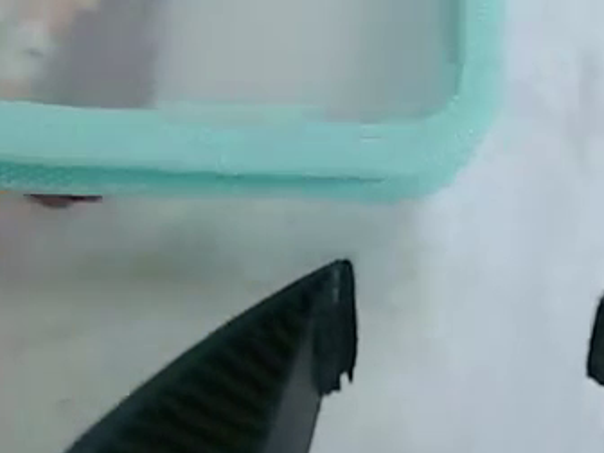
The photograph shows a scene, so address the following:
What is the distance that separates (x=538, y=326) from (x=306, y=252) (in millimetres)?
50

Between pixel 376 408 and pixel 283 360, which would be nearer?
pixel 283 360

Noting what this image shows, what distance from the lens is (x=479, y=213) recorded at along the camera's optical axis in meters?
0.17

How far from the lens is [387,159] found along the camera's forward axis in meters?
0.13

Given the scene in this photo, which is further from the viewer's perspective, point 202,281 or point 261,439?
point 202,281

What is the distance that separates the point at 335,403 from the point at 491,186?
2.21 inches

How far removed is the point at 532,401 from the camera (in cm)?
16.2

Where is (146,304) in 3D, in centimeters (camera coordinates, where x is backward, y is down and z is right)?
(-16.2, 1.5, -2.9)

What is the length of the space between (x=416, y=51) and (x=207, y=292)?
0.227 feet

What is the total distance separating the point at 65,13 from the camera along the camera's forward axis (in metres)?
0.17

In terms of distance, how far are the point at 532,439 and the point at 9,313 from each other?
103mm

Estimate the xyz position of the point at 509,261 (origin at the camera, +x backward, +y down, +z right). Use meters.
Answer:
(-0.168, 0.008, 0.044)

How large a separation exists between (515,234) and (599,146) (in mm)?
30

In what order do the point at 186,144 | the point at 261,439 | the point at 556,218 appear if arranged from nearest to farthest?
the point at 261,439
the point at 186,144
the point at 556,218

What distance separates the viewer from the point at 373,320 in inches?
6.44

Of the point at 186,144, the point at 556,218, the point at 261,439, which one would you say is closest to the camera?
the point at 261,439

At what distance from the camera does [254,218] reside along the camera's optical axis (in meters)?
0.17

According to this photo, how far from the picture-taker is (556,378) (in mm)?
163

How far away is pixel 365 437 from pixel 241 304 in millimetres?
35

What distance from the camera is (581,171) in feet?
0.57

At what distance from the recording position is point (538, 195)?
0.17 meters

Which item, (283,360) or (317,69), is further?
(317,69)

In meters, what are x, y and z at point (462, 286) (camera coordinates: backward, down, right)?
(-0.166, 0.013, 0.033)
